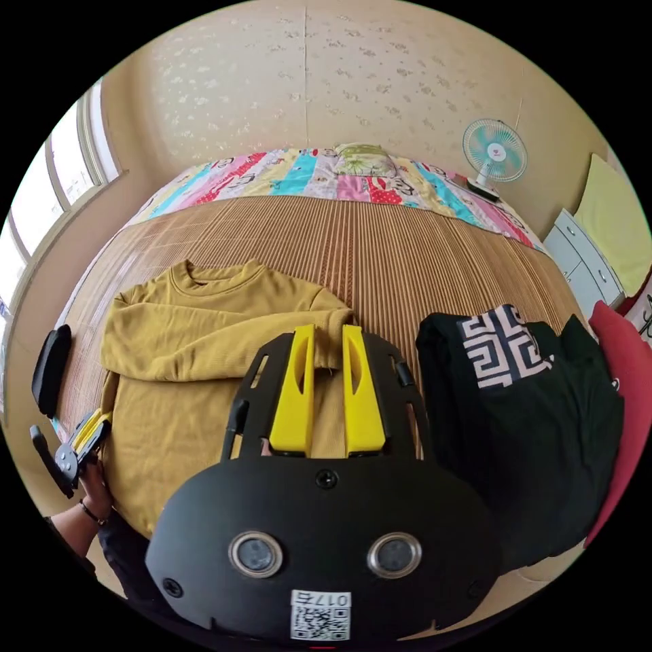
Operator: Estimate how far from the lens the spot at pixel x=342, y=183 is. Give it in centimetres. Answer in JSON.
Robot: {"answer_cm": 72.9}
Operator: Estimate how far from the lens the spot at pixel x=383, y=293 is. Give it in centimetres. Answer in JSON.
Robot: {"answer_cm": 39.2}
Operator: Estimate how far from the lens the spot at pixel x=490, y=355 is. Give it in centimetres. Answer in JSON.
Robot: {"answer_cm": 16.6}
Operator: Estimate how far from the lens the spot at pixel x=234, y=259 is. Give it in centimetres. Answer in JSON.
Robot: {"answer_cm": 44.3}
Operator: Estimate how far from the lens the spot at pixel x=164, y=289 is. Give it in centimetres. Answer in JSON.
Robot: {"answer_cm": 36.6}
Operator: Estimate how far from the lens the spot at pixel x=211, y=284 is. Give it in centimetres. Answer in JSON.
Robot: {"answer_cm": 37.1}
